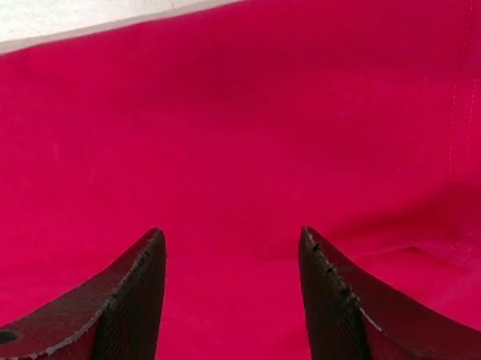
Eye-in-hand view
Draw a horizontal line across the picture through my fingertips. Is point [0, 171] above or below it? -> above
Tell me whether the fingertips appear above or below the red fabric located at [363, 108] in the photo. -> below
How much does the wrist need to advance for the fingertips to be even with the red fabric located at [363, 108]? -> 72 mm
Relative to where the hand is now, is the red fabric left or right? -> right
